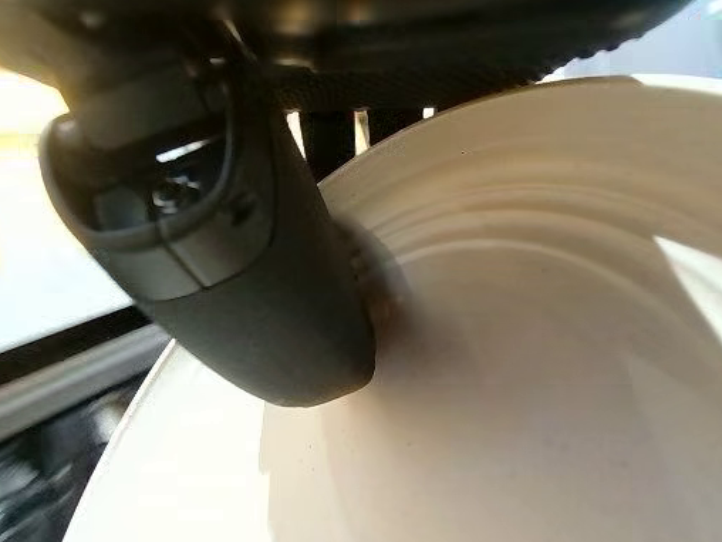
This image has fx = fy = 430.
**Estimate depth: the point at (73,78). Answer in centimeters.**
I'd estimate 6.2cm.

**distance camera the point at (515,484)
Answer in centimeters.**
Roughly 8.8cm.

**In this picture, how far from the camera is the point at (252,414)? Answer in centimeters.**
Somewhere near 11.7cm.

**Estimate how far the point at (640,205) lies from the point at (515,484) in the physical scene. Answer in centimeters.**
That's roughly 5.9cm.

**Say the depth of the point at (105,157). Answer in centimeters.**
Roughly 6.2cm from the viewpoint.

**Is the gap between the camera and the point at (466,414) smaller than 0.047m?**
no

